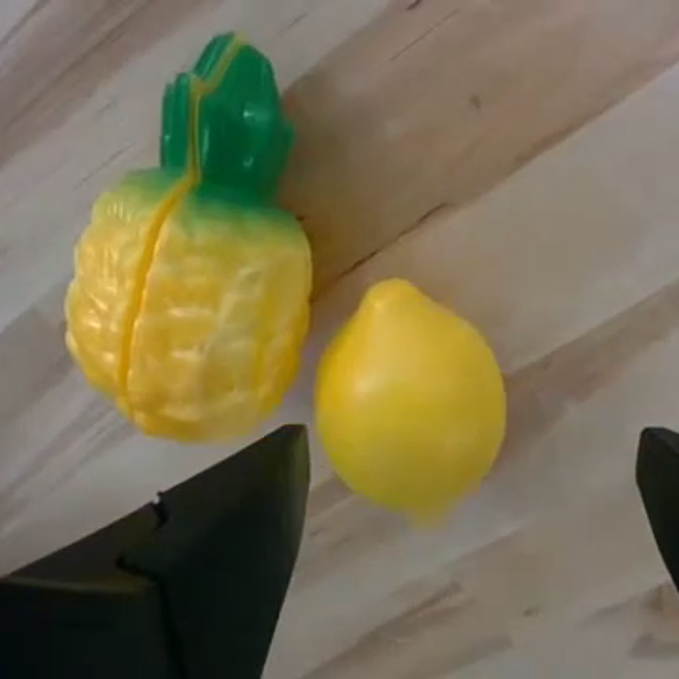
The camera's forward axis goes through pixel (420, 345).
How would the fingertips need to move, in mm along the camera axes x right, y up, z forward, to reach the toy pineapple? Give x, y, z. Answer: (-59, 28, 22)
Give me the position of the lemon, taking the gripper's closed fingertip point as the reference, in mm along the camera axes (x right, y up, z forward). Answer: (-12, 7, 29)
